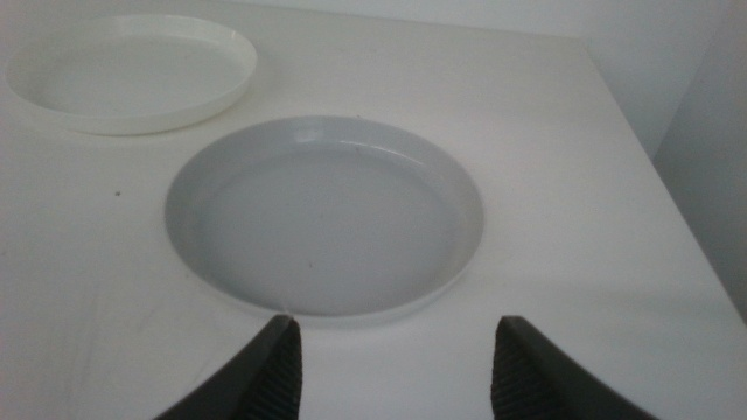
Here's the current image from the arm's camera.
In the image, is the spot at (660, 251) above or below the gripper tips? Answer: above
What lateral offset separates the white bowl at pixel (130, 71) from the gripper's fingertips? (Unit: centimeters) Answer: left 21.1
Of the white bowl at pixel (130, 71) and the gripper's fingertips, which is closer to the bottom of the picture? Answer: the gripper's fingertips
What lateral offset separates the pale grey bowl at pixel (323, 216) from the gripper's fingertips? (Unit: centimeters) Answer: left 3.9
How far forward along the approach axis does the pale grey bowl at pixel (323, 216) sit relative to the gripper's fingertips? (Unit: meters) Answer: 0.208
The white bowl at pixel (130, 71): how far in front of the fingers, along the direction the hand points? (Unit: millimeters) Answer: 353
